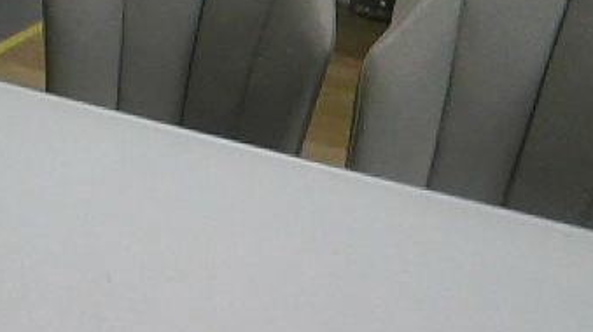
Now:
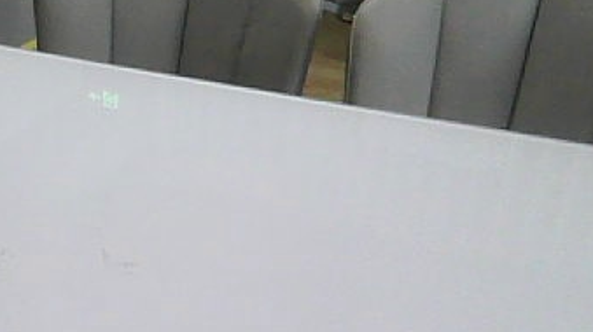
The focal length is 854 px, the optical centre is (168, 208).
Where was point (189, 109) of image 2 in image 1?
[193, 166]
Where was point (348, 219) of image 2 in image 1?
[343, 313]
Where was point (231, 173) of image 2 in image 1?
[231, 250]
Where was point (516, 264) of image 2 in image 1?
out of view
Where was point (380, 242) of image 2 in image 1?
out of view
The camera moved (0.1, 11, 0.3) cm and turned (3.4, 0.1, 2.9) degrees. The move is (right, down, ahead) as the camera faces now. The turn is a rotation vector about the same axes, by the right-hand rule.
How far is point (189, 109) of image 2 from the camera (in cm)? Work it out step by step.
In image 1: (193, 166)
Lens distortion: small
Corrected for the turn = (193, 166) rotated by (-3.4, -0.1, -2.9) degrees = (191, 216)
Parallax in y = 216 - 109 = 107 px
Pixels from centre = 216 - 208 = 8 px
Depth = (focal length * move down - pixels from centre * move ahead) / parallax = (854 * 11 - 8 * 0.3) / 107 = (9394 - 2.4) / 107 = 9391.6 / 107 = 87.8 cm
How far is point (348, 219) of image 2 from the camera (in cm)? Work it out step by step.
In image 1: (343, 313)
Lens distortion: small
Corrected for the turn = (343, 313) rotated by (-3.4, -0.1, -2.9) degrees = (349, 356)
Parallax in y = 356 - 219 = 137 px
Pixels from centre = 356 - 208 = 148 px
Depth = (focal length * move down - pixels from centre * move ahead) / parallax = (854 * 11 - 148 * 0.3) / 137 = (9394 - 44.4) / 137 = 9349.6 / 137 = 68.2 cm
